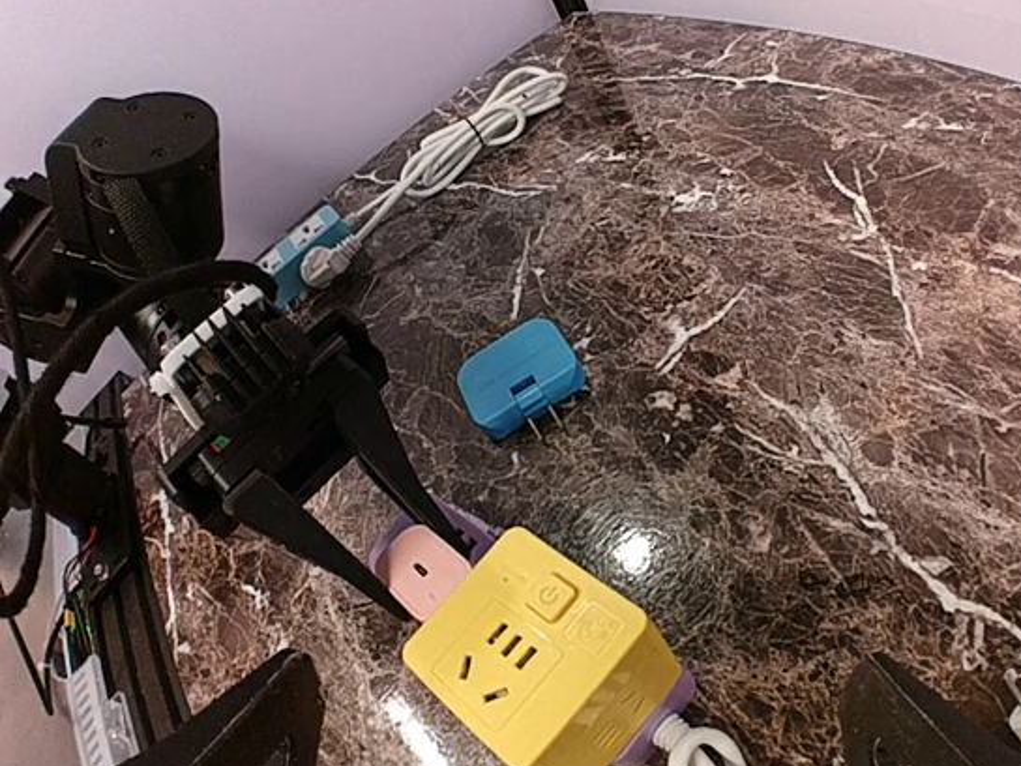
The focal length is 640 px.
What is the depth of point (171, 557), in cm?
38.9
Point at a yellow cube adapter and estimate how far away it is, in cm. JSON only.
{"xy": [544, 660], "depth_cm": 17.1}
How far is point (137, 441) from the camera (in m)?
0.501
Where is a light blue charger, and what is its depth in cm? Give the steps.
Position in the image: (514, 381)
Edges: (468, 411), (569, 346)
Size in pixels = √((569 - 468)² + (411 - 346)²) = 120 px
Physical size ≈ 6.5 cm
Distance from the camera = focal length × physical size / size in pixels = 640 × 6.5 / 120 = 34.7 cm
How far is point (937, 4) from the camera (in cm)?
41.1
